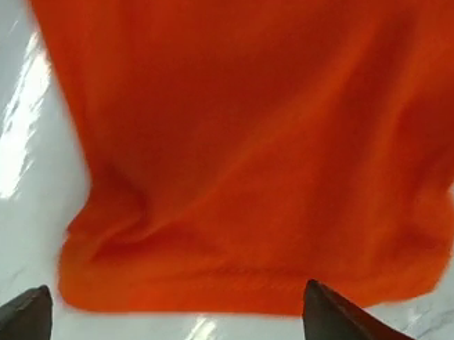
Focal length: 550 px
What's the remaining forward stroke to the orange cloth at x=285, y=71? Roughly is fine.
7 centimeters.

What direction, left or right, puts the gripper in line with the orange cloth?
Right.

